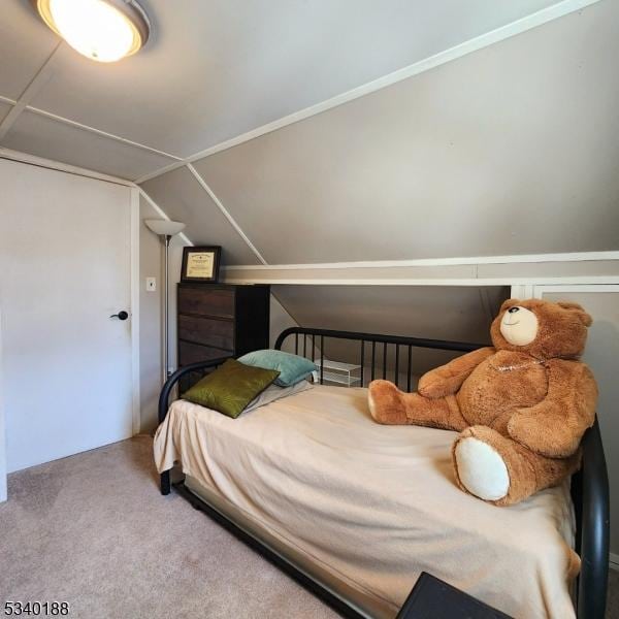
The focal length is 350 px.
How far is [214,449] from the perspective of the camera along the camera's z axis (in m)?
1.67

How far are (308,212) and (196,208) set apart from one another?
103 centimetres

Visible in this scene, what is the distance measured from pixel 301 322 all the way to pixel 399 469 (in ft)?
6.85

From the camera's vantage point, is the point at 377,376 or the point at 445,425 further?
the point at 377,376

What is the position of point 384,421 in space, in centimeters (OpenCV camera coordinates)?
(35, 53, 164)

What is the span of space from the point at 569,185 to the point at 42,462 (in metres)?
3.38

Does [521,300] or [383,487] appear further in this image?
[521,300]

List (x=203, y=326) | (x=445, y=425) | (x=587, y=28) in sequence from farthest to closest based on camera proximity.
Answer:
(x=203, y=326)
(x=445, y=425)
(x=587, y=28)

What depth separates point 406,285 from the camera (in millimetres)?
2039

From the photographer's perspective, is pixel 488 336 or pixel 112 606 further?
pixel 488 336

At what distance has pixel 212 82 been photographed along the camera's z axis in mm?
1381

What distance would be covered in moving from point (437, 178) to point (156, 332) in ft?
8.11

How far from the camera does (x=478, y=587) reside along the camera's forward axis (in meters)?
0.92

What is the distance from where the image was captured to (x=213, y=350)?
2.73 m

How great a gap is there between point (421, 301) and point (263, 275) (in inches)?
48.5

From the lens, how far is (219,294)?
2635 mm

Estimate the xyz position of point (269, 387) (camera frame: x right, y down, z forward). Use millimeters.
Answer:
(-231, 452, 2023)

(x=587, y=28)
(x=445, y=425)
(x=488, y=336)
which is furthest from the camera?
(x=488, y=336)

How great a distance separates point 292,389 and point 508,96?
1713mm

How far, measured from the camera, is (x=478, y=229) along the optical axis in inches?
63.9

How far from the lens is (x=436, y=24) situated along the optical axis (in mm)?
1056

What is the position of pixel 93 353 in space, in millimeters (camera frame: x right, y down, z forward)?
(-1613, 327, 2600)

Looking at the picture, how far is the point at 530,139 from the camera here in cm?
126
